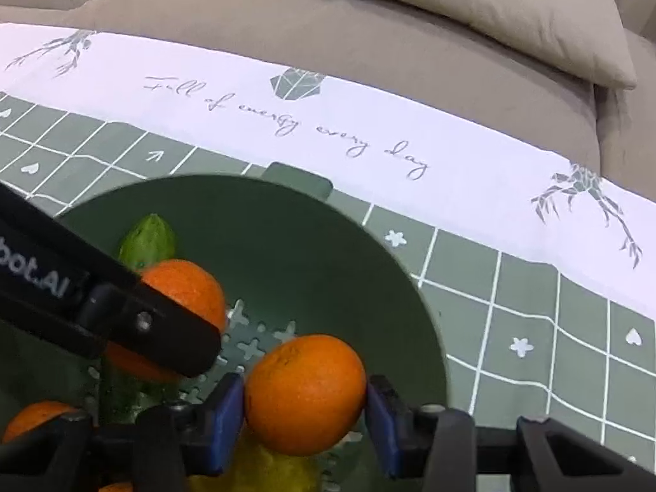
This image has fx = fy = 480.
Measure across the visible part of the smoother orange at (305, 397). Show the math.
True size ≈ 3.6 cm
Opposite edges: (305, 336), (305, 456)
Size in pixels = 456 − 336 = 120 px
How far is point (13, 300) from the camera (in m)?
0.07
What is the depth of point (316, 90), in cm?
41.0
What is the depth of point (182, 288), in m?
0.15
